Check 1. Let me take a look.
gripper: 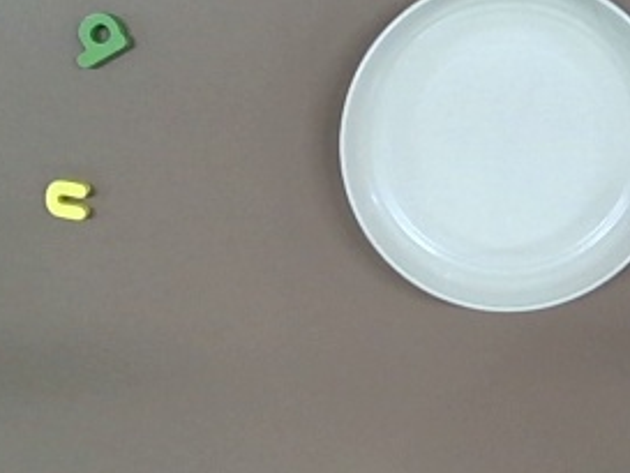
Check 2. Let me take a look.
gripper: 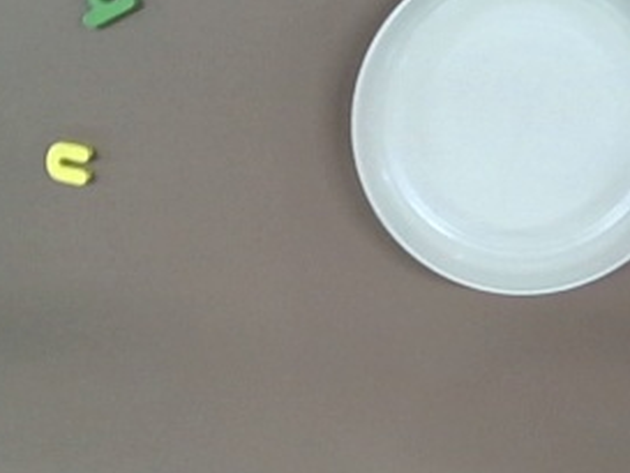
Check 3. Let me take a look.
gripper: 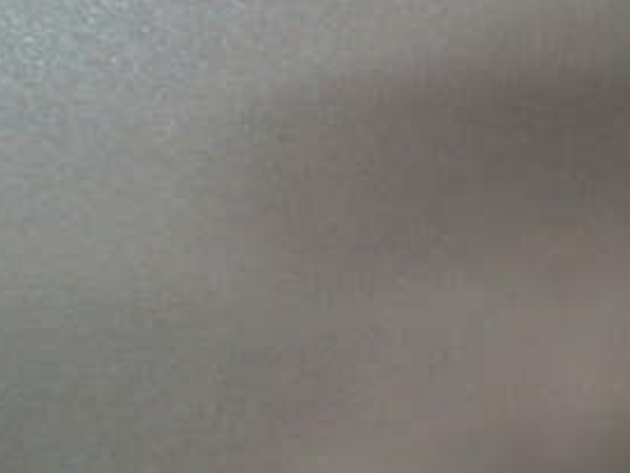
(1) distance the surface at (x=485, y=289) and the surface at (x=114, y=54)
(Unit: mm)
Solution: Around 65 millimetres, point to point.
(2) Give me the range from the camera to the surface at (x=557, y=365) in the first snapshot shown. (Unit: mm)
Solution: Its depth is about 561 millimetres.
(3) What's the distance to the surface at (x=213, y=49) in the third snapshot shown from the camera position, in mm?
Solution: Around 134 millimetres.
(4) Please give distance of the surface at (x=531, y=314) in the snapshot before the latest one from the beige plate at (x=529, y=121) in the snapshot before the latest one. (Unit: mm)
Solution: About 123 millimetres apart.
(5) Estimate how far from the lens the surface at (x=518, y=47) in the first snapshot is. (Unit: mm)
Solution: 507 millimetres or so.
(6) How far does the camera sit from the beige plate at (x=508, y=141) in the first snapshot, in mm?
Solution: That's 523 millimetres.
